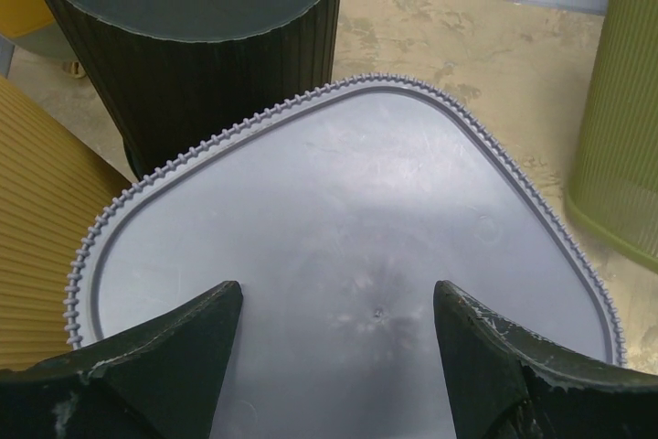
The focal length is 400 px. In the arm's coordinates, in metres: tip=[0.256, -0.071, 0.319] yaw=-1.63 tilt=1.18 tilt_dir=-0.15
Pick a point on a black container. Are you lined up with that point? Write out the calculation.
Black container: pixel (192, 63)
Where the gripper would land if it went straight down: (333, 292)
Offset right in the picture ≈ -0.077 m
Offset up in the picture ≈ 0.130 m
Picture right, in the arm's axes = (cos(yaw), sin(yaw)) = (cos(-1.63), sin(-1.63)) = (-0.059, -0.998)
Picture up, in the arm's axes = (-sin(yaw), cos(yaw)) = (0.998, -0.059)
Move = offset right · picture right + offset up · picture up = -0.077 · (-0.059, -0.998) + 0.130 · (0.998, -0.059) = (0.134, 0.069) m
New position = tip + move = (0.256, -0.071) + (0.134, 0.069) = (0.390, -0.002) m
Length of the move = √(0.134² + 0.069²) = 0.151 m
Lined up (within 0.02 m)? 0.151 ≥ 0.02, so no
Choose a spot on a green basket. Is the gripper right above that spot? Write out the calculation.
Green basket: pixel (655, 61)
Where the gripper would land if it went straight down: (333, 292)
Offset right in the picture ≈ 0.279 m
Offset up in the picture ≈ 0.212 m
Picture right, in the arm's axes = (cos(yaw), sin(yaw)) = (cos(-1.63), sin(-1.63)) = (-0.059, -0.998)
Picture up, in the arm's axes = (-sin(yaw), cos(yaw)) = (0.998, -0.059)
Move = offset right · picture right + offset up · picture up = 0.279 · (-0.059, -0.998) + 0.212 · (0.998, -0.059) = (0.195, -0.291) m
New position = tip + move = (0.256, -0.071) + (0.195, -0.291) = (0.451, -0.362) m
Length of the move = √(0.195² + (-0.291)²) = 0.350 m
Lined up (within 0.02 m)? 0.350 ≥ 0.02, so no
